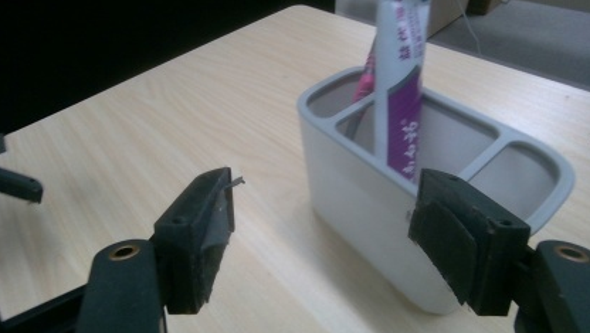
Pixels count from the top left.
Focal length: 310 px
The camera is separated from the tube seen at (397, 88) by 0.184 meters.
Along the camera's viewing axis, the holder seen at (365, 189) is 0.185 meters out.
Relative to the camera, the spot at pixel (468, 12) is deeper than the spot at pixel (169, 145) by 1.616 meters.
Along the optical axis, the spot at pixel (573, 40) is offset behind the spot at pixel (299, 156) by 1.345 meters.
